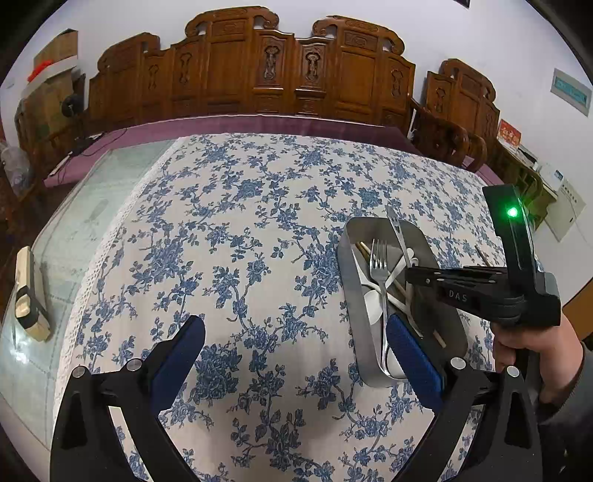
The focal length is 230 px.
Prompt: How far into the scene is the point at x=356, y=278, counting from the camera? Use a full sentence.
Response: The point at x=356, y=278 lies at roughly 243 millimeters from the camera.

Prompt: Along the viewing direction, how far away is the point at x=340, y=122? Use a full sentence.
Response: Relative to the camera, the point at x=340, y=122 sits at a depth of 1033 millimeters.

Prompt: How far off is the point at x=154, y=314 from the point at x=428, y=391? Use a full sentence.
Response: A straight line from the point at x=428, y=391 to the point at x=154, y=314 would be 283 millimeters long.

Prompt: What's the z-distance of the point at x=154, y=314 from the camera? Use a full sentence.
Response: From the lens, the point at x=154, y=314 is about 234 millimeters away.

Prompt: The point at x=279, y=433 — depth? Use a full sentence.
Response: In this image, the depth of the point at x=279, y=433 is roughly 170 millimeters.

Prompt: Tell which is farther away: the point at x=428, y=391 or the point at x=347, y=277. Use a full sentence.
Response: For the point at x=428, y=391 versus the point at x=347, y=277, the deeper object is the point at x=347, y=277.

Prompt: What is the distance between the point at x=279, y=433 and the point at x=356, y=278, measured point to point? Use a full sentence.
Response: The point at x=279, y=433 and the point at x=356, y=278 sit about 185 millimeters from each other.

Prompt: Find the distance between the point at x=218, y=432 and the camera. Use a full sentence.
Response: The estimated depth of the point at x=218, y=432 from the camera is 163 millimeters.

